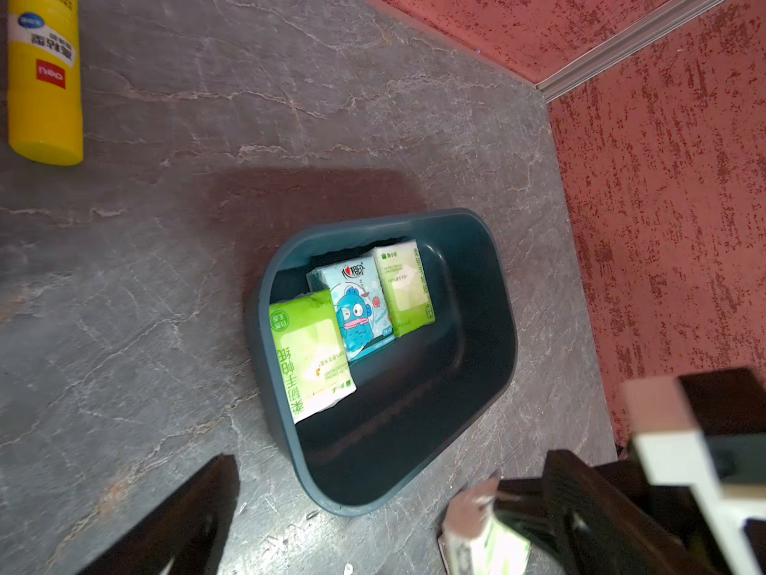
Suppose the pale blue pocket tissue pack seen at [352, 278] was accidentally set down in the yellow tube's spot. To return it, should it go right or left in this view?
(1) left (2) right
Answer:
(2)
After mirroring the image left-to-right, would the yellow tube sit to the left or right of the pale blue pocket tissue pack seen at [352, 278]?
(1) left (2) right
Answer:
(2)
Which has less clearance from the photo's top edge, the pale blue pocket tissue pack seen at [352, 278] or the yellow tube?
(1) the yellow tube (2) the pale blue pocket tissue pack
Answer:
(1)
